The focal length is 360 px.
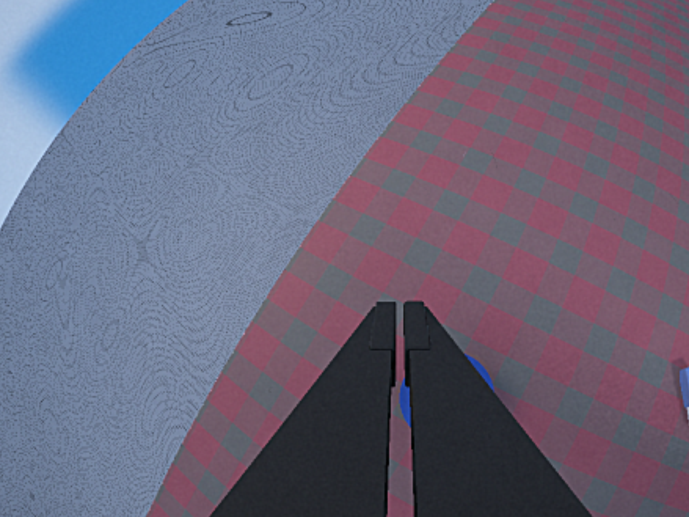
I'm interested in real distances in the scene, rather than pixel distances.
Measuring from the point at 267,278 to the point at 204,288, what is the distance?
0.316m

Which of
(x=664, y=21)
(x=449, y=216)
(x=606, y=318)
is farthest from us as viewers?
(x=664, y=21)

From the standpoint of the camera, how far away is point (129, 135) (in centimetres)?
222.4

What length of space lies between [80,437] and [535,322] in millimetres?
2154

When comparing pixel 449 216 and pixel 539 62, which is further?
pixel 539 62

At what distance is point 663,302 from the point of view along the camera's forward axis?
0.187 m

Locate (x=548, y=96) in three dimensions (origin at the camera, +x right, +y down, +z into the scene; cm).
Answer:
(19.6, -16.2, 28.5)

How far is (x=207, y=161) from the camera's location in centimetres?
179.4

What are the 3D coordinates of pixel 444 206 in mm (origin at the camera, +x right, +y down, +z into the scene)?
(78, -41, 268)

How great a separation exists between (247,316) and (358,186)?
1.169 metres

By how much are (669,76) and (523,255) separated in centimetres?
33.5

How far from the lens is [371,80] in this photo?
170.5cm

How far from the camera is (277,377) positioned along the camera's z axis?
0.828 ft

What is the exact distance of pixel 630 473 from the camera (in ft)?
0.500

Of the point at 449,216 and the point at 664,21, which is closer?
the point at 449,216

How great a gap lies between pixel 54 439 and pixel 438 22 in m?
3.406

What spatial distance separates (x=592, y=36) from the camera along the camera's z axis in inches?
12.04

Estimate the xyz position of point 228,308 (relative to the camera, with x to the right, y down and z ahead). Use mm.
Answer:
(-477, 201, 1398)

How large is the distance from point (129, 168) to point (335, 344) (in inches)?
93.79

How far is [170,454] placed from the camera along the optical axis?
1.223 m

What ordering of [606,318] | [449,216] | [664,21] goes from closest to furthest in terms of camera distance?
1. [606,318]
2. [449,216]
3. [664,21]

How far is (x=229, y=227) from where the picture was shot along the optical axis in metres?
1.560

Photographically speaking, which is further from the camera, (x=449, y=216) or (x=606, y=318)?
(x=449, y=216)
